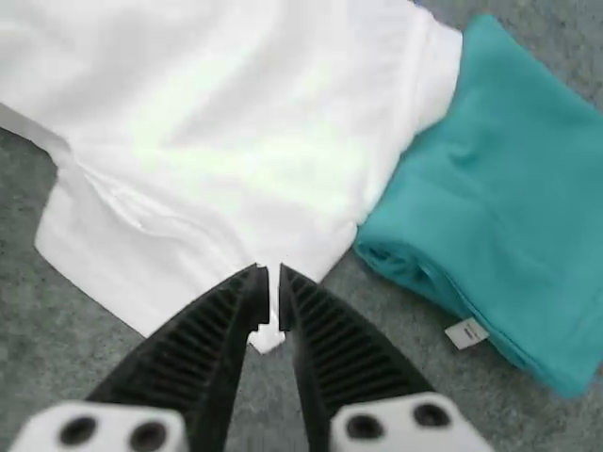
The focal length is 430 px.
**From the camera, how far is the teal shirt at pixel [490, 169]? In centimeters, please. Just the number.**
23

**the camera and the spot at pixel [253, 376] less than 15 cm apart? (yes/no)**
No.

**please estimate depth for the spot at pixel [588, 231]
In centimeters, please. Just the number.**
25

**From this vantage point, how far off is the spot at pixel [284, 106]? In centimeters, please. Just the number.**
22

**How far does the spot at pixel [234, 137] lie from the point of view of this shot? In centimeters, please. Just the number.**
22

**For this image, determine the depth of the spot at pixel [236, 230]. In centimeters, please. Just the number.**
22

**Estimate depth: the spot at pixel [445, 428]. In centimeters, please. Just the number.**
7

